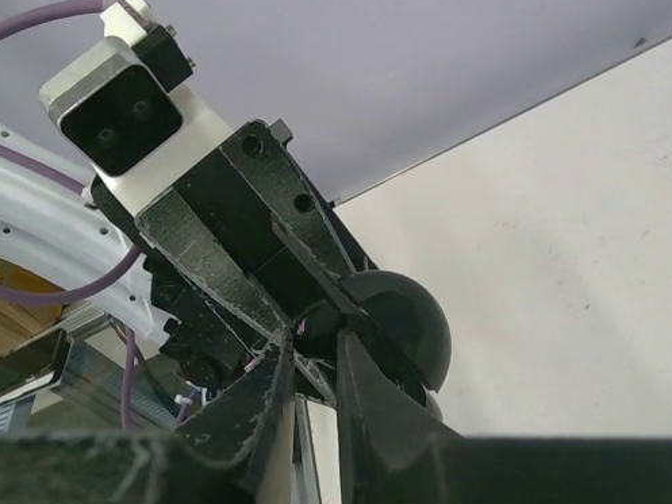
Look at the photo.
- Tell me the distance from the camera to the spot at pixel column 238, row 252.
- Around 225 mm
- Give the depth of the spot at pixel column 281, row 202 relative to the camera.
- Around 209 mm
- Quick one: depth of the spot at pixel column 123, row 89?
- Around 203 mm
